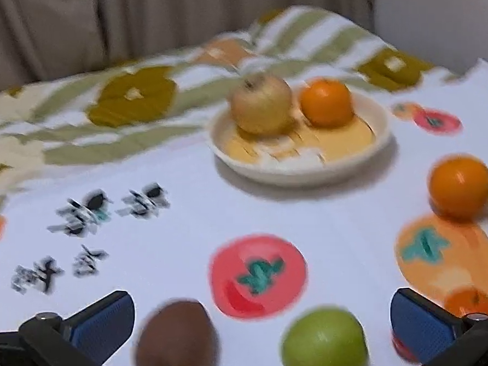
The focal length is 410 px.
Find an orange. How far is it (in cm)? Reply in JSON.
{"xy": [325, 102], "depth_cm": 44.0}
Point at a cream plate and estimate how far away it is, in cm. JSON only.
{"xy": [303, 170], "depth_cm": 35.4}
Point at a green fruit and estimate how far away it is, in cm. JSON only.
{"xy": [325, 353], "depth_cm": 20.5}
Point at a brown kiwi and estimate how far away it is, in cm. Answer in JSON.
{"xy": [176, 348], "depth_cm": 22.8}
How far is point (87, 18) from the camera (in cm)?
110.4
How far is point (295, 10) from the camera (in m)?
1.209
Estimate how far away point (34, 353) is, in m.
0.078
